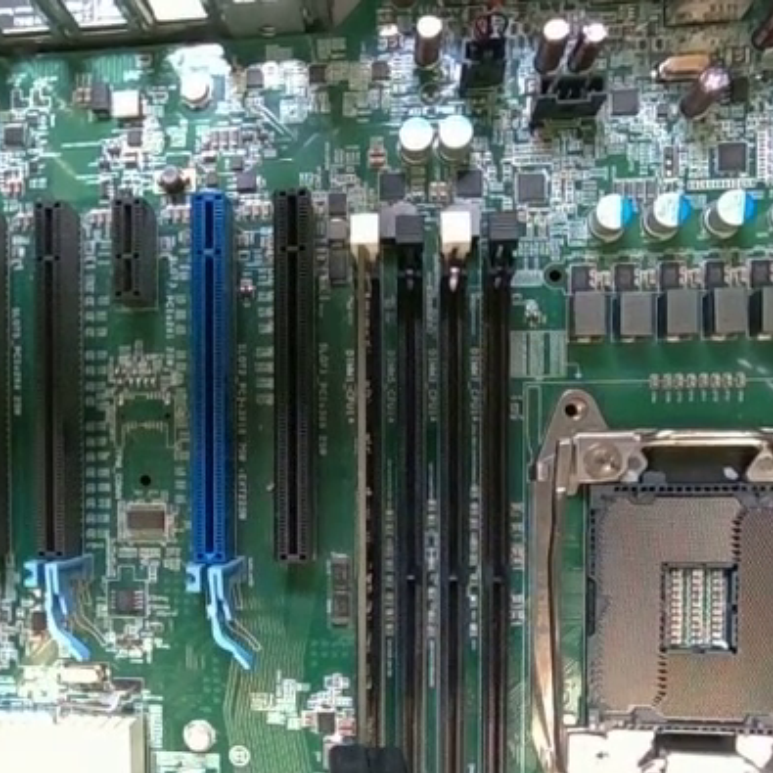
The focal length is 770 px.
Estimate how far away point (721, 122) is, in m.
0.181
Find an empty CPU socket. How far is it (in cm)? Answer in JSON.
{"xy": [699, 590], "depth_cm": 18.2}
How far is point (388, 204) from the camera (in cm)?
19.2
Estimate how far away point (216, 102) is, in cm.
19.7
